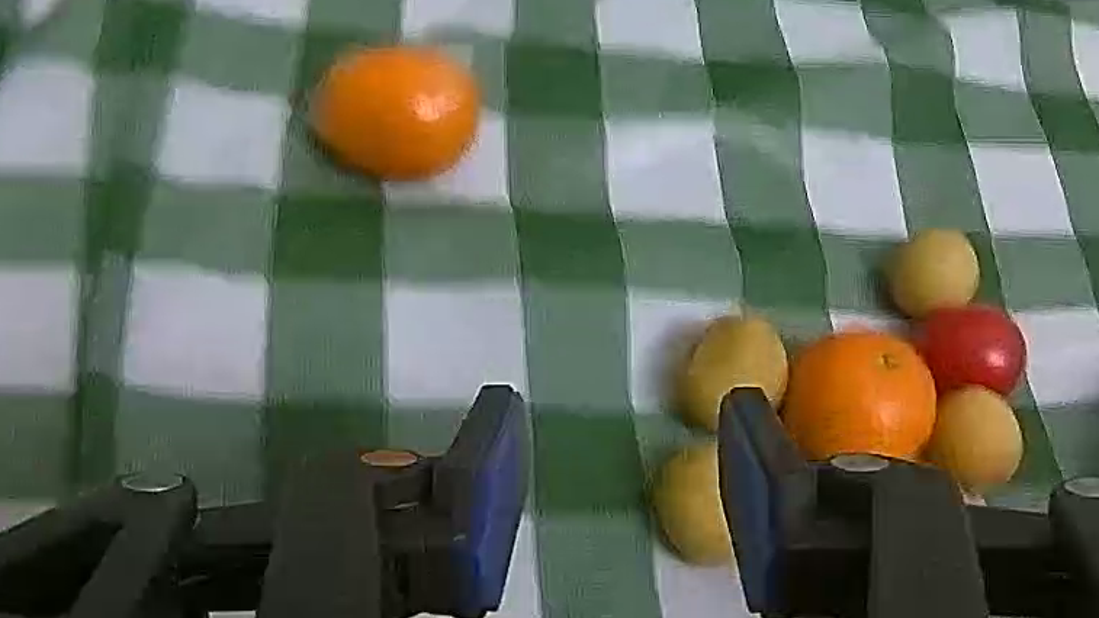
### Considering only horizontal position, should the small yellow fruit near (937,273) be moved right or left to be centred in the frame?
Left

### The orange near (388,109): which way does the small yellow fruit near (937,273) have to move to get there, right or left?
Left

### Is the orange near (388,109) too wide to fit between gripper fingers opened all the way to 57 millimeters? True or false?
False

